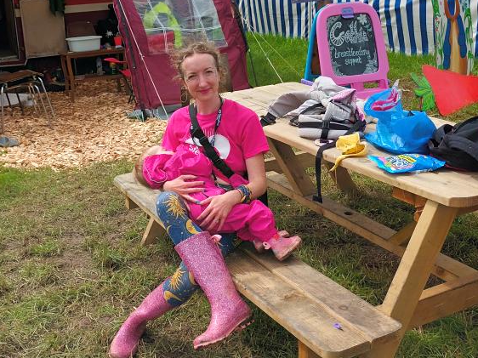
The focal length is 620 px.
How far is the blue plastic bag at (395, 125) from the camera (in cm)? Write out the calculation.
Edge pixels: (366, 133), (434, 133)
Physical size ≈ 29.0 cm
Apparent size = 434 - 366 = 68 px
Depth = focal length · physical size / apparent size = 620 · 29.0 / 68 = 264.4 cm
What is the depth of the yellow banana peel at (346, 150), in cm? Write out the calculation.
Edge pixels: (330, 170), (367, 150)
Physical size ≈ 18.3 cm
Apparent size = √((367 - 330)² + (170 - 150)²) = 42 px
Depth = focal length · physical size / apparent size = 620 · 18.3 / 42 = 270.1 cm
